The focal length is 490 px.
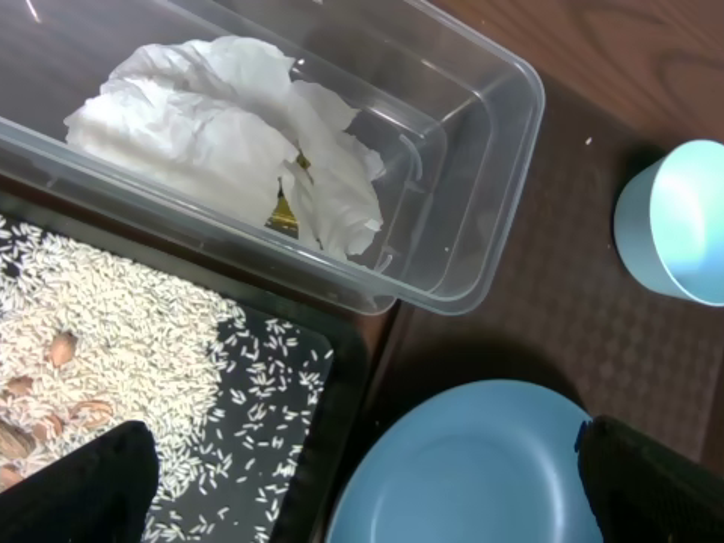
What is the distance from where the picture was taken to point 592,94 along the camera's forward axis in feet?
1.26

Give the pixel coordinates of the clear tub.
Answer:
(483,180)

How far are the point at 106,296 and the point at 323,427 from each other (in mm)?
143

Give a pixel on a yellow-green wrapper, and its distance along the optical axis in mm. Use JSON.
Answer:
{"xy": [288, 204], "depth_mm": 241}

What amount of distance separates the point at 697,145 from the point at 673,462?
1.190ft

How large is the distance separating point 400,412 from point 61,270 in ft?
0.69

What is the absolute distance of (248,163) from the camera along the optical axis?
22.6 centimetres

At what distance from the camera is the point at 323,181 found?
0.850ft

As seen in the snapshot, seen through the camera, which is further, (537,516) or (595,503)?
(537,516)

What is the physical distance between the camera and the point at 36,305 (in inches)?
9.98

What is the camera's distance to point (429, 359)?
0.32 m

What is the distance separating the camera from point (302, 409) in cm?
29.1

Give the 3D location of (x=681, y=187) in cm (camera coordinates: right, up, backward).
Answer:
(25.3, 6.6, -38.5)

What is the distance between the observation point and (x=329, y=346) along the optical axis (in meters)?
0.30

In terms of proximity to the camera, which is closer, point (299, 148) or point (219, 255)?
point (299, 148)

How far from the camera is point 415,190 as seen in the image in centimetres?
31.9

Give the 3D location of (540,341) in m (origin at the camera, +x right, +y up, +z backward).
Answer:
(0.127, -0.050, -0.347)

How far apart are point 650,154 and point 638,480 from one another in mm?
396

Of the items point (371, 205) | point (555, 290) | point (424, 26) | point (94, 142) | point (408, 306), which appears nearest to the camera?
point (94, 142)
